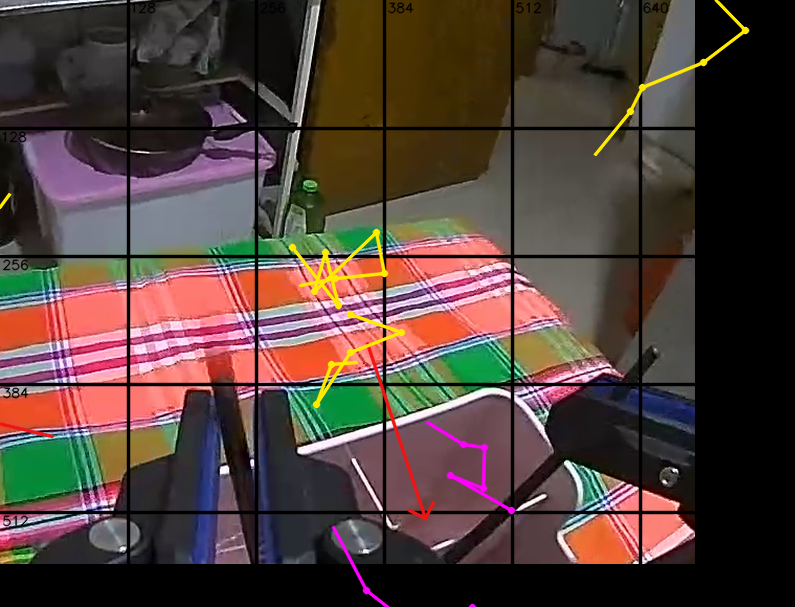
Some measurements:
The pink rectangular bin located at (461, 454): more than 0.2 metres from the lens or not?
Yes
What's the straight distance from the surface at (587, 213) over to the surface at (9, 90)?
1.94 metres
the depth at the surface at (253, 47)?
1.56 metres
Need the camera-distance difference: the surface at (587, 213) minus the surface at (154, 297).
1.79 metres
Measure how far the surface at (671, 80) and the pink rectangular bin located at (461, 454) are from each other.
2.96 metres
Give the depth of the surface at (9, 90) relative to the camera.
1.26 metres
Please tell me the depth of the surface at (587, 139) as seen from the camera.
2.82 metres
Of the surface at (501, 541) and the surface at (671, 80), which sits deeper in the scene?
The surface at (671, 80)
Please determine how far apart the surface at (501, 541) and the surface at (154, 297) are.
0.31 metres
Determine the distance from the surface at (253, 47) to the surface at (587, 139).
1.86 metres
